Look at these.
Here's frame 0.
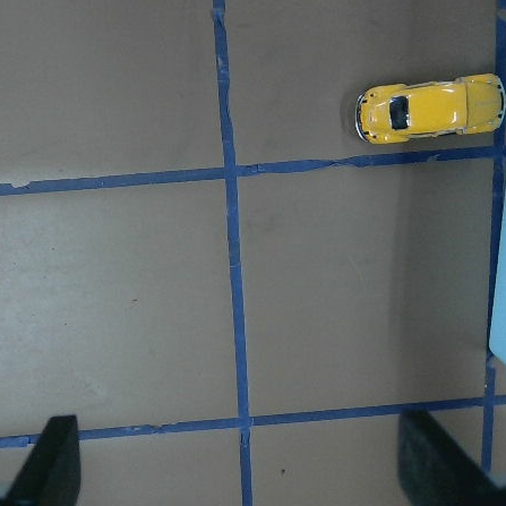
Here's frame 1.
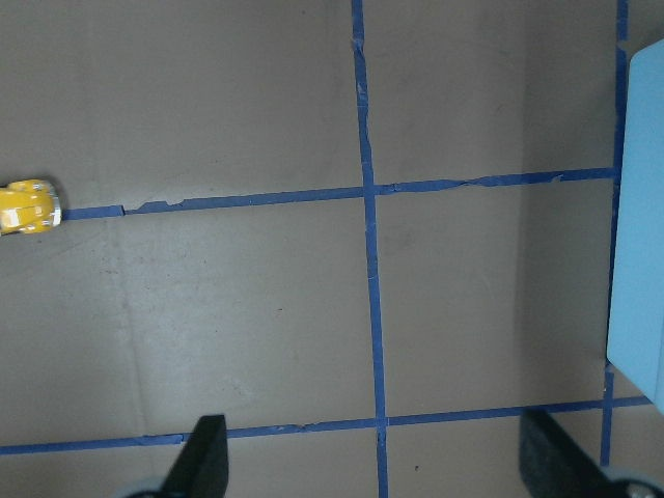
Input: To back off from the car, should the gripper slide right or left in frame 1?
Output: Right
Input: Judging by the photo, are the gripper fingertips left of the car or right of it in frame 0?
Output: Left
